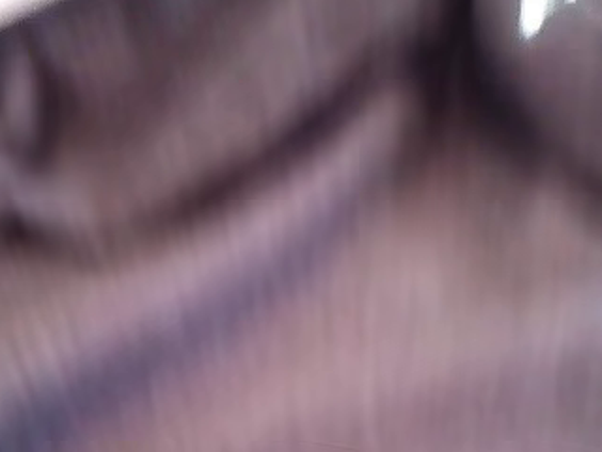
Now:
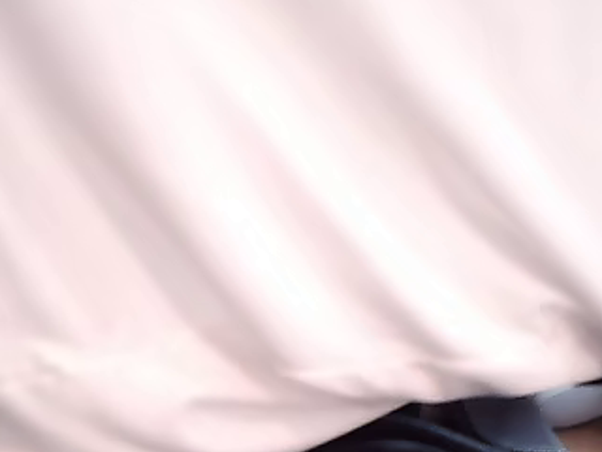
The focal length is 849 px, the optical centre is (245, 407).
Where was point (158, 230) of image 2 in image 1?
out of view
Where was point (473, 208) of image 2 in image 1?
out of view
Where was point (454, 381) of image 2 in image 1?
out of view
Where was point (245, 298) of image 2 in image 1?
out of view
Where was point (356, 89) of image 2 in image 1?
out of view
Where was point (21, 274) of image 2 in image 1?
out of view
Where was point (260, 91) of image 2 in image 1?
out of view
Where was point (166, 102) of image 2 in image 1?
out of view
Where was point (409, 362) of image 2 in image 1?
out of view
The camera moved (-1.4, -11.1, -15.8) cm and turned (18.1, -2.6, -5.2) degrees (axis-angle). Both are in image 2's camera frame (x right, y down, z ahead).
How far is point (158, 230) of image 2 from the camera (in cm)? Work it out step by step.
Match in image 1: out of view, so can't triangulate
Estimated depth ≈ 36.2 cm
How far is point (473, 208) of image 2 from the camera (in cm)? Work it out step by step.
Match in image 1: out of view, so can't triangulate
Estimated depth ≈ 34.4 cm
